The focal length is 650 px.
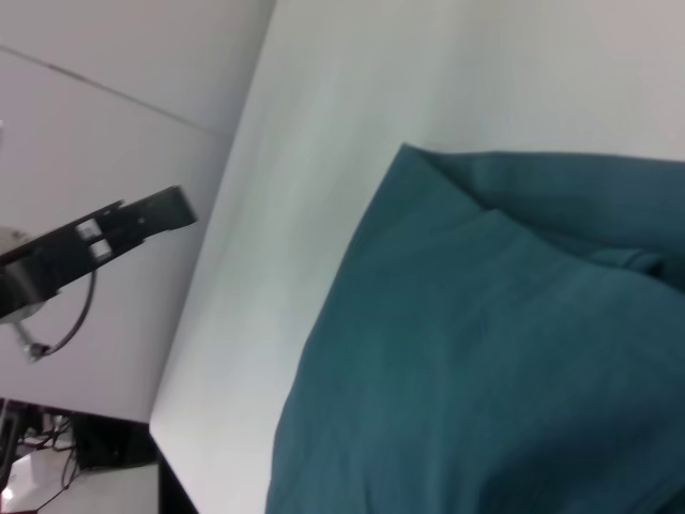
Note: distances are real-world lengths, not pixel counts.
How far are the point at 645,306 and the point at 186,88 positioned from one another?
755 millimetres

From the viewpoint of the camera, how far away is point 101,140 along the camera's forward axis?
825 millimetres

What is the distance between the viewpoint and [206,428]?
0.638 m

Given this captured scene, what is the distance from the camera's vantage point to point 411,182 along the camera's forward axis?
396 millimetres

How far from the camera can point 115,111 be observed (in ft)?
2.716

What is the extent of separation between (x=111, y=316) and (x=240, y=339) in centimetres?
29.6

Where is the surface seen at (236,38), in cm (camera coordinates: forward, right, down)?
(88.8, -15.2, -30.4)

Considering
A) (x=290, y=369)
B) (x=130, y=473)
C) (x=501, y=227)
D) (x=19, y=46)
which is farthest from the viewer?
(x=130, y=473)

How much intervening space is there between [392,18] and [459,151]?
0.184 m

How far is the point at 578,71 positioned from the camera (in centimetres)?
31.6

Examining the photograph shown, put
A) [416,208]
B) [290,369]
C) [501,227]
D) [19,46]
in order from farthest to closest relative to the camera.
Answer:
[19,46]
[290,369]
[416,208]
[501,227]

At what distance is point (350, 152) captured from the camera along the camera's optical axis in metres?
0.514

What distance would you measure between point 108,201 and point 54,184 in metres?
0.065

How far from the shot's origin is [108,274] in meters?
0.834

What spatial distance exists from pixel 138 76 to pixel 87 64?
0.061 m

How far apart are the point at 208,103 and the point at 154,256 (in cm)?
21.9

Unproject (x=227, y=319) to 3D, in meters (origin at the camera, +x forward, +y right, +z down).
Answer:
(0.666, -0.124, 0.060)

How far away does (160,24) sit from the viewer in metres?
0.840

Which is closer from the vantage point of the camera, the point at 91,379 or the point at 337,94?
the point at 337,94

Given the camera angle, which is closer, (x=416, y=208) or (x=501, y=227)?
(x=501, y=227)

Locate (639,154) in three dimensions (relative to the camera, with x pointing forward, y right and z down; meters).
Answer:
(0.271, 0.120, -0.044)

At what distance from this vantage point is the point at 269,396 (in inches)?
20.67

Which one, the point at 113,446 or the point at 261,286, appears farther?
the point at 113,446
